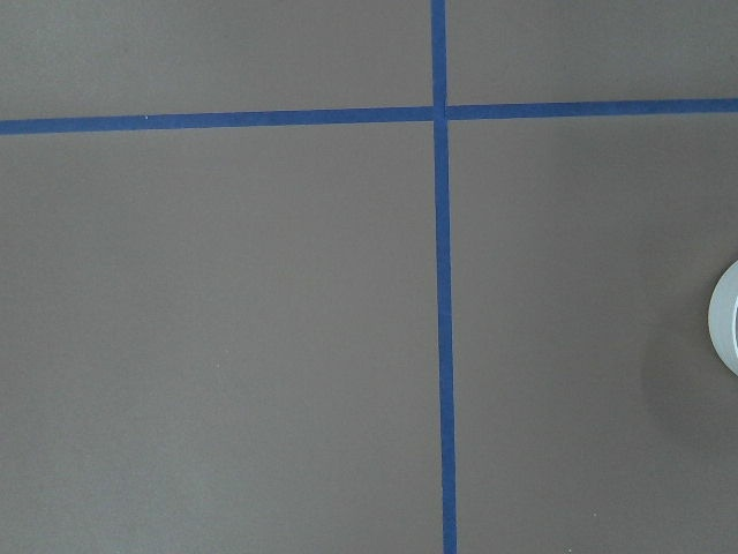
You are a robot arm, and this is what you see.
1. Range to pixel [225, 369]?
Around 39.0 cm.
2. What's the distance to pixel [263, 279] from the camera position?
I'd say 38.6 cm.
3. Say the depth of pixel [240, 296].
Maybe 38.7 cm.
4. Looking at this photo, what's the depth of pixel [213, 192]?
I'd estimate 38.3 cm.
